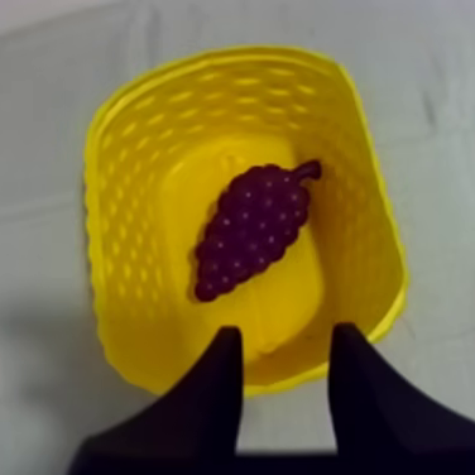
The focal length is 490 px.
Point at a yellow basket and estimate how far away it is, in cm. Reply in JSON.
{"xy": [240, 108], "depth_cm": 39.5}
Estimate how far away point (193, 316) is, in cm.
39.4
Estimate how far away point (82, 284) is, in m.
0.41
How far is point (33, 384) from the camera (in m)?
0.39
